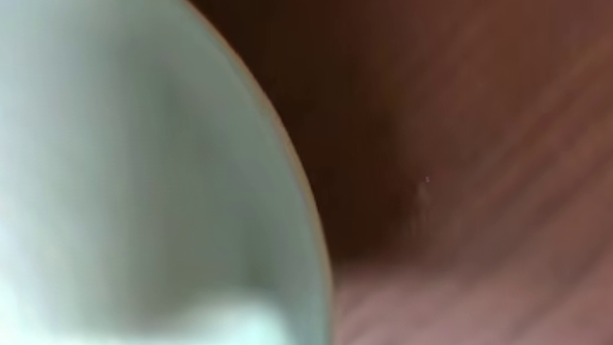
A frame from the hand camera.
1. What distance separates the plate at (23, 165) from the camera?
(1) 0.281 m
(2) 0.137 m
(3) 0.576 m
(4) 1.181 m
2
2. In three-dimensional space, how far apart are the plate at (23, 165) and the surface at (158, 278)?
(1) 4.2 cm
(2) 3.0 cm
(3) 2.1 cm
1
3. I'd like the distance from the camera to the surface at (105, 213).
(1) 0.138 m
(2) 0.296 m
1
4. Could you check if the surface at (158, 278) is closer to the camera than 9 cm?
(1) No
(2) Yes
1
